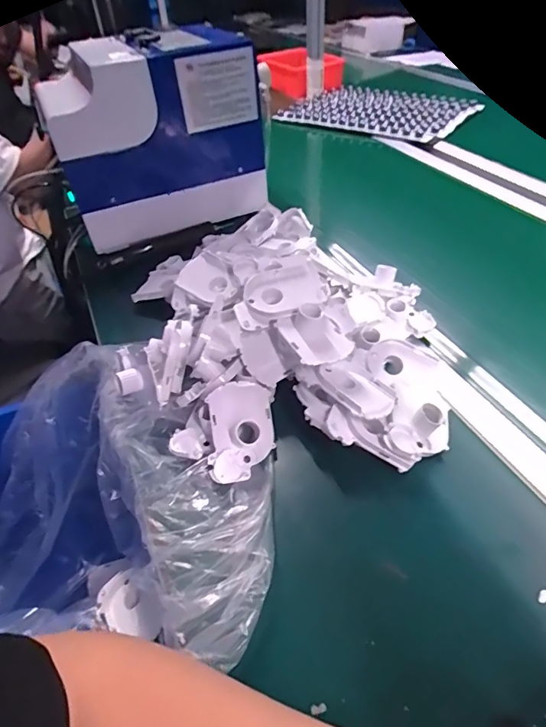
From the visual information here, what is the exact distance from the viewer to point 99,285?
2.404ft

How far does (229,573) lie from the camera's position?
0.385 m

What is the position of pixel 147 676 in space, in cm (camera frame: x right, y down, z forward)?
(-7.8, 19.5, 27.5)

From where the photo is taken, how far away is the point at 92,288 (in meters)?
0.738

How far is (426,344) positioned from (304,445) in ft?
0.761

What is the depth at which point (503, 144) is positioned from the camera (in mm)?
1572

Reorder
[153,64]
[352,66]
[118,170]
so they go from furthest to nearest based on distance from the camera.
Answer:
[352,66]
[118,170]
[153,64]

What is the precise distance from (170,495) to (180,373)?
13.6cm

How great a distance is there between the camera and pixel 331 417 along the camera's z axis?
1.463ft

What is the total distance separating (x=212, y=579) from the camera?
1.250 feet

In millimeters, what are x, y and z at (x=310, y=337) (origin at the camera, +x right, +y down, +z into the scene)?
(40, -27, 473)

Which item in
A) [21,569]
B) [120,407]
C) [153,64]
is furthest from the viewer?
[21,569]

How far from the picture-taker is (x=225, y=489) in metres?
0.442

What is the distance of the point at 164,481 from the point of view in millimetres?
445

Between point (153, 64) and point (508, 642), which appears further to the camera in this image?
point (153, 64)

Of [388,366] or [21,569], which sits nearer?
[388,366]

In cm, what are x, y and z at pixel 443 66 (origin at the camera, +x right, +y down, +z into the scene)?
(59.0, -103.3, 153.4)

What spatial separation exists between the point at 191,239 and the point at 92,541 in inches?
21.37

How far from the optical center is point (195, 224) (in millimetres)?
755

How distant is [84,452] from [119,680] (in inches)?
14.00

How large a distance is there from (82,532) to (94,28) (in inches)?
83.77

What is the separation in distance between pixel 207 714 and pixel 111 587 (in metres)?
0.277

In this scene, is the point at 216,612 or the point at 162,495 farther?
the point at 162,495
